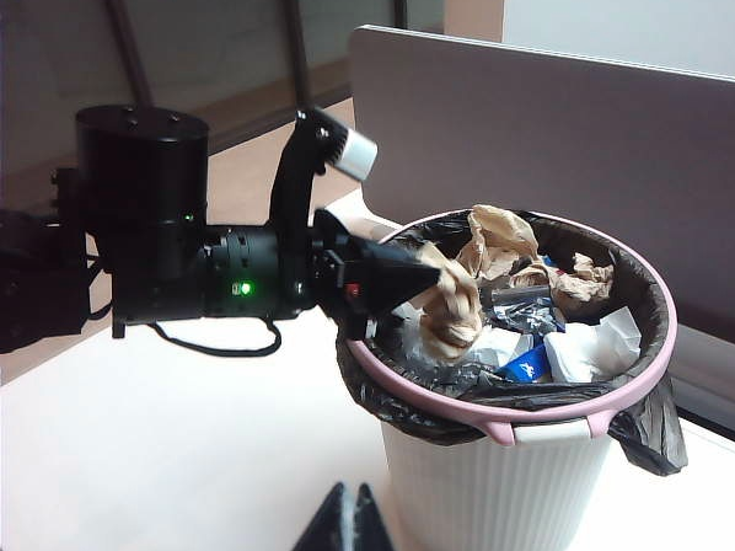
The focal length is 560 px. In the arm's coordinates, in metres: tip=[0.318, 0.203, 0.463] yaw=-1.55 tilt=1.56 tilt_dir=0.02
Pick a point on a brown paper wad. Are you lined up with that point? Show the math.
Brown paper wad: pixel (449, 305)
Going straight down, the gripper lands: below the image
Offset right in the image ≈ 0.030 m
Offset up in the image ≈ 0.279 m
Image right, in the arm's axes = (cos(yaw), sin(yaw)) = (cos(-1.55), sin(-1.55)) = (0.021, -1.000)
Image up, in the arm's axes = (-sin(yaw), cos(yaw)) = (1.000, 0.021)
Move = offset right × image right + offset up × image up = 0.030 × (0.021, -1.000) + 0.279 × (1.000, 0.021) = (0.280, -0.024) m
New position = tip + move = (0.318, 0.203) + (0.280, -0.024) = (0.598, 0.179) m
Length of the move = √(0.280² + (-0.024)²) = 0.281 m
Lined up (within 0.02 m)? 0.281 ≥ 0.02, so no
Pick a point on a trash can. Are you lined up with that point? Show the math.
Trash can: pixel (492, 499)
Going straight down, the gripper lands: below the image
Offset right in the image ≈ 0.053 m
Offset up in the image ≈ 0.203 m
Image right, in the arm's axes = (cos(yaw), sin(yaw)) = (cos(-1.55), sin(-1.55)) = (0.021, -1.000)
Image up, in the arm's axes = (-sin(yaw), cos(yaw)) = (1.000, 0.021)
Move = offset right × image right + offset up × image up = 0.053 × (0.021, -1.000) + 0.203 × (1.000, 0.021) = (0.204, -0.049) m
New position = tip + move = (0.318, 0.203) + (0.204, -0.049) = (0.522, 0.154) m
Length of the move = √(0.204² + (-0.049)²) = 0.210 m
Lined up (within 0.02 m)? 0.210 ≥ 0.02, so no
